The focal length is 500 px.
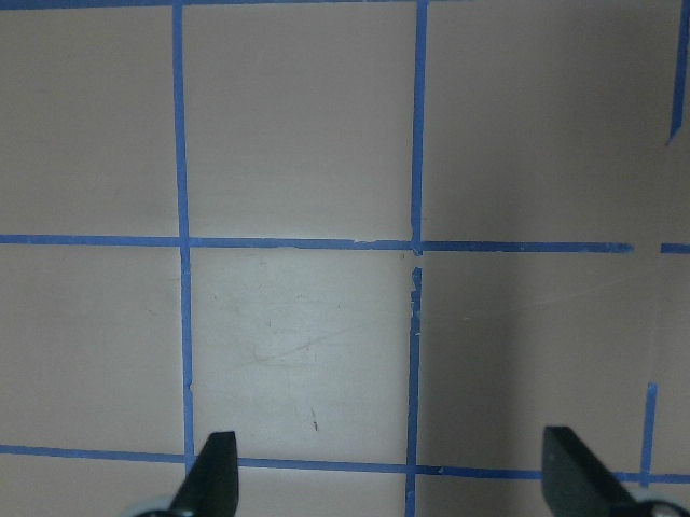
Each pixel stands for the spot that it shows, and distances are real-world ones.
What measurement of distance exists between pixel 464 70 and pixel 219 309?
341 mm

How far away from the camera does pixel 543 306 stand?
498 mm

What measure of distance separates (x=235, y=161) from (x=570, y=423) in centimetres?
43.2

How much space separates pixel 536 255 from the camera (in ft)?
1.618

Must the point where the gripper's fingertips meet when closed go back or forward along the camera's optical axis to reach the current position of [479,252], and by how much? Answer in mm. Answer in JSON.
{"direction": "forward", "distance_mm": 336}

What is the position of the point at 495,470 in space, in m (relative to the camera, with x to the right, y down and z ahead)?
(0.154, 0.219, 0.520)

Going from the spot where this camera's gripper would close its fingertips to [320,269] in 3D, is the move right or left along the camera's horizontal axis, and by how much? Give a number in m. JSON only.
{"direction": "left", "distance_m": 0.040}

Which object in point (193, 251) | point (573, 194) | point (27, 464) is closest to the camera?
point (573, 194)

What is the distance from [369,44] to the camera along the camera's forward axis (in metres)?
0.481

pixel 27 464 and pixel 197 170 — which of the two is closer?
pixel 197 170

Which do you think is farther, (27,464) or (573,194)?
(27,464)

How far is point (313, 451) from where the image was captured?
0.532 m

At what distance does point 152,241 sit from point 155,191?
0.171ft

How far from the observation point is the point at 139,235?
518 mm

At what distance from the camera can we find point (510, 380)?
1.669 feet

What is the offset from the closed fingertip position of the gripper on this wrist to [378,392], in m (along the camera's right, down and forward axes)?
(0.020, 0.080, 0.359)

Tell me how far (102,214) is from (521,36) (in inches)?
17.74

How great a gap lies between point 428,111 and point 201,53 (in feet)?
0.757

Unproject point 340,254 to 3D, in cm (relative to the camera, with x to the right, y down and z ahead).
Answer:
(-0.8, -0.6, 50.6)

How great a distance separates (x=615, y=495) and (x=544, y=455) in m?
0.034

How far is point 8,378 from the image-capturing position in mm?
545

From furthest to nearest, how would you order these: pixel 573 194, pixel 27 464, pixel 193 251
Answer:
pixel 27 464 → pixel 193 251 → pixel 573 194

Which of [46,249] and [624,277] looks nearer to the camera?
[624,277]

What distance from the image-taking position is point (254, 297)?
1.697ft

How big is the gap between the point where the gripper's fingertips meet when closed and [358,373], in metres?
0.363

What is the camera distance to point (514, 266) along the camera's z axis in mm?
496

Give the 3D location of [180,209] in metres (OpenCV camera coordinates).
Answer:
(-0.171, -0.052, 0.512)
